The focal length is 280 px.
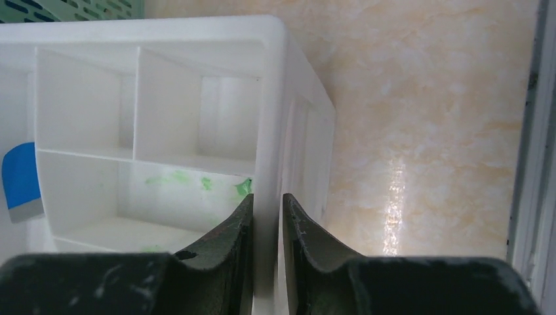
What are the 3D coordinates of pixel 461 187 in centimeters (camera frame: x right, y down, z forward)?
(21.2, 3.2, 32.5)

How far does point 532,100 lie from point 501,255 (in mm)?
176

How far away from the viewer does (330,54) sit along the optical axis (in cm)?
35.6

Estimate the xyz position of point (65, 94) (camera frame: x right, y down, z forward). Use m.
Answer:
(-0.149, -0.045, 0.196)

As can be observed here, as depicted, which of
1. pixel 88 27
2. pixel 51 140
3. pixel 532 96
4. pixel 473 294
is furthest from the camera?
pixel 532 96

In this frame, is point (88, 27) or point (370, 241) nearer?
point (88, 27)

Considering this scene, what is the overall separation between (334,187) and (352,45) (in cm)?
17.8

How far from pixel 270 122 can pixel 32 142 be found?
0.204 meters

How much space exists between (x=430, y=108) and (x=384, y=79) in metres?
0.063

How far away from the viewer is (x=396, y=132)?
1.116 ft

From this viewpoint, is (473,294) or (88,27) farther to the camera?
(88,27)

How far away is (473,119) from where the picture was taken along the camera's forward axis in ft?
1.044

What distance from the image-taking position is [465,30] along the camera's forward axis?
31.6cm

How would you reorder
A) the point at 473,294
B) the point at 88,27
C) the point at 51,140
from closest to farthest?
the point at 473,294
the point at 88,27
the point at 51,140

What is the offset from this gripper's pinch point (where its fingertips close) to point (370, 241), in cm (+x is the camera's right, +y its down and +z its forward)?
(12.0, 8.2, 20.5)

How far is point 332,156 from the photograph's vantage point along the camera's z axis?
1.185ft

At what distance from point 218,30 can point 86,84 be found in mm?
141

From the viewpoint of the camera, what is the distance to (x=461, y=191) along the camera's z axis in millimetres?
325

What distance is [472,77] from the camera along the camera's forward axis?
1.038 feet

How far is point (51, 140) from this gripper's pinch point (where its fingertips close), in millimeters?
168

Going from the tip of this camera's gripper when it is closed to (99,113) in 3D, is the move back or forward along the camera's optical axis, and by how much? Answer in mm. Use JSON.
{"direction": "forward", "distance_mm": 69}

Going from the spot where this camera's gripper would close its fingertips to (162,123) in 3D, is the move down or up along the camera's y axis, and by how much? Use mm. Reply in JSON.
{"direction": "up", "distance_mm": 46}

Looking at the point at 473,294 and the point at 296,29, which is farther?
the point at 296,29

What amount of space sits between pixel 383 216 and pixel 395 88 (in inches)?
6.14

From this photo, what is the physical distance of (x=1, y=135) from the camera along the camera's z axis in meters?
0.204

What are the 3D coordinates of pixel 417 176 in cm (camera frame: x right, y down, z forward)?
(16.6, 2.0, 33.6)

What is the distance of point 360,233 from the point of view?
0.357m
